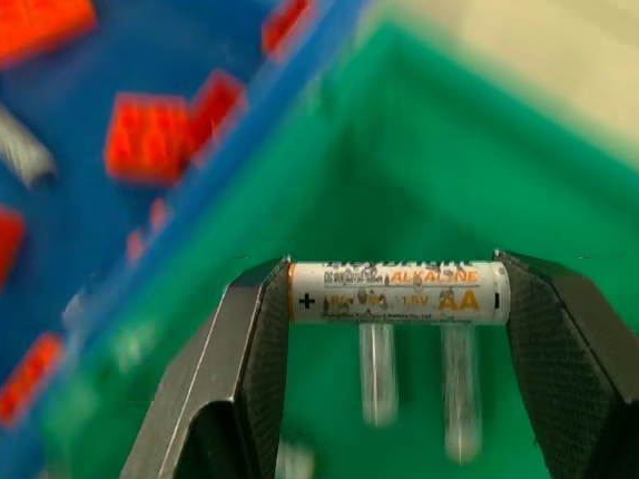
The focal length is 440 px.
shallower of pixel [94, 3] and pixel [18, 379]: Pixel [18, 379]
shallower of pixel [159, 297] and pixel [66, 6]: Pixel [159, 297]
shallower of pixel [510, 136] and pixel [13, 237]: Pixel [510, 136]
